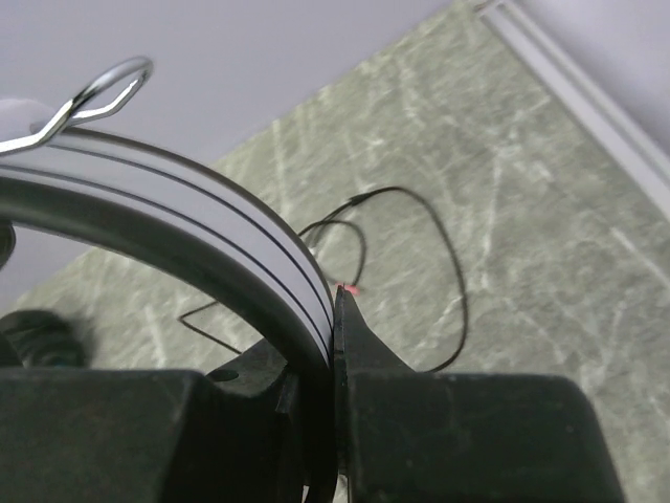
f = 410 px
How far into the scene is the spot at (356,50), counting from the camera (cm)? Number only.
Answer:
60.8
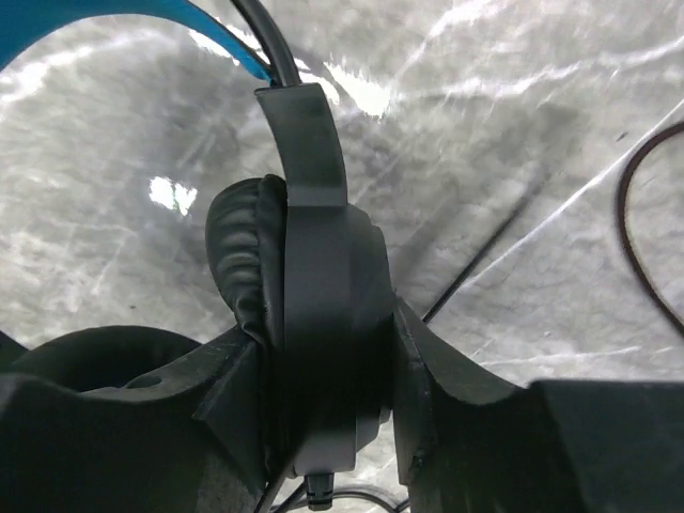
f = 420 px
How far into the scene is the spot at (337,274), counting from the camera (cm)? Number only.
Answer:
11.0
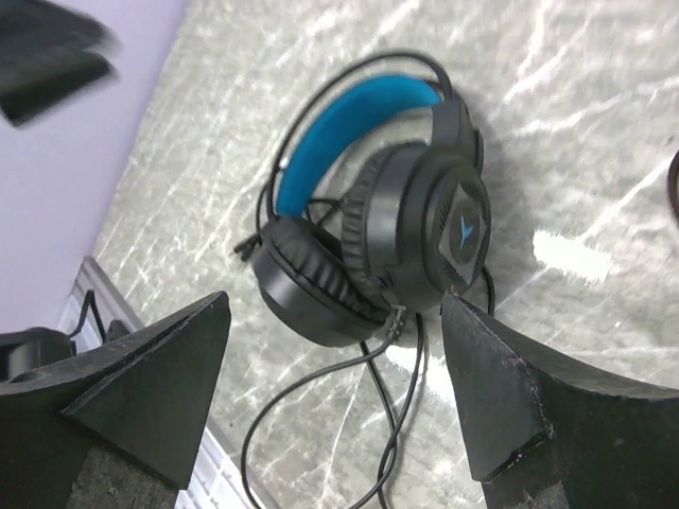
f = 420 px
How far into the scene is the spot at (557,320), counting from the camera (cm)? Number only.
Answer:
24.4
